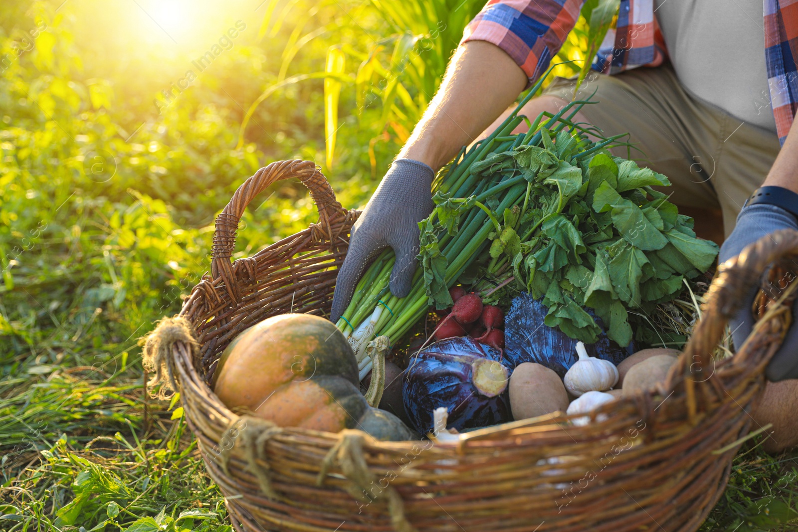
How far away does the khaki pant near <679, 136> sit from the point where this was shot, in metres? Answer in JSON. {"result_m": 0.919}
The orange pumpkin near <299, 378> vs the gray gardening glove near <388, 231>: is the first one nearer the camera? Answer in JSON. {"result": true}
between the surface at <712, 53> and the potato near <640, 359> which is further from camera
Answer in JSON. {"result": "surface at <712, 53>"}
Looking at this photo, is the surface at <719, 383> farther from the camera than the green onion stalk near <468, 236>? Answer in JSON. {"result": false}
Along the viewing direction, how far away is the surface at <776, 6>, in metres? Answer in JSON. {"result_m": 0.761}
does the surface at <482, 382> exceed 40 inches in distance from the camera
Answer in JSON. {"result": false}
